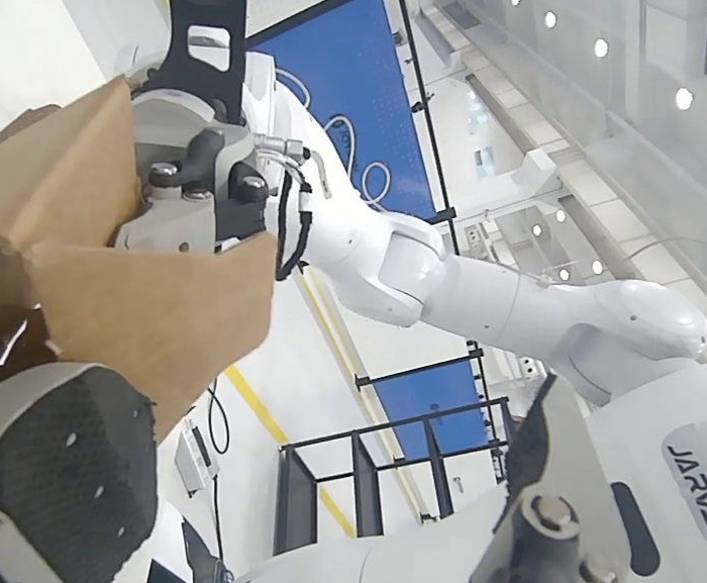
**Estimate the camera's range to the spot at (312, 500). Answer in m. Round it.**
around 2.35 m

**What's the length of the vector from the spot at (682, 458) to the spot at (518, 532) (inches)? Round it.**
around 14 in

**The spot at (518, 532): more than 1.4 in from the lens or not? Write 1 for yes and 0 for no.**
1

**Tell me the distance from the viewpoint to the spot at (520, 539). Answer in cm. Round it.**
around 8 cm

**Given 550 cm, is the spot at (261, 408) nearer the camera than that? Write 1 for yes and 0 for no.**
1

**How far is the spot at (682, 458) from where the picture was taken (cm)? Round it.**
around 35 cm

